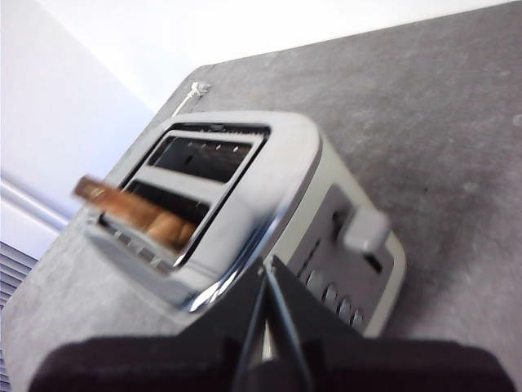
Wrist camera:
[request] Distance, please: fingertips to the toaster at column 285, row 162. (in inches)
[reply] 4.4 in
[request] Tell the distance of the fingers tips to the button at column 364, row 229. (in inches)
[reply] 4.4 in
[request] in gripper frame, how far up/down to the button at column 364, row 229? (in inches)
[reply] down by 1.0 in
